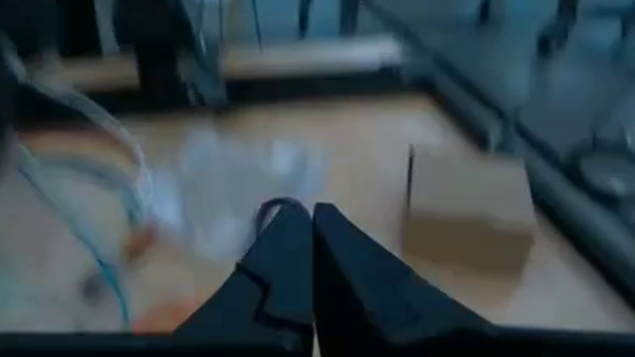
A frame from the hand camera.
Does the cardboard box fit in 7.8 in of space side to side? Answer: yes
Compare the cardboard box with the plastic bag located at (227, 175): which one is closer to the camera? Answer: the cardboard box
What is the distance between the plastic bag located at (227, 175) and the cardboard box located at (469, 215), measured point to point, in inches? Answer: 9.6 in
